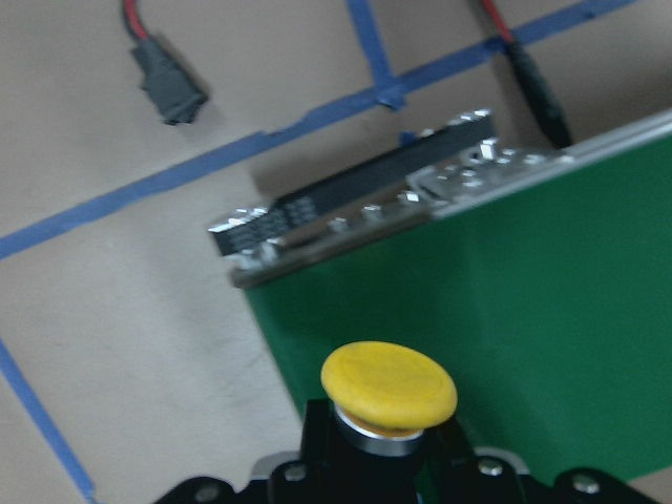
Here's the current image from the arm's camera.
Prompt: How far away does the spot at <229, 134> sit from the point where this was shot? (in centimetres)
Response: 23.7 centimetres.

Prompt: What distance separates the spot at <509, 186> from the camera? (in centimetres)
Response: 17.9 centimetres.

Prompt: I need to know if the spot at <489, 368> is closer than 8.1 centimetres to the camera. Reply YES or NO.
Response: NO.

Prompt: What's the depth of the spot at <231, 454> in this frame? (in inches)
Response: 11.4 inches.

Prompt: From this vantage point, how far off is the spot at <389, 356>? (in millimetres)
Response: 156 millimetres.

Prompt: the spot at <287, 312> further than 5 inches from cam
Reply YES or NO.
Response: YES.

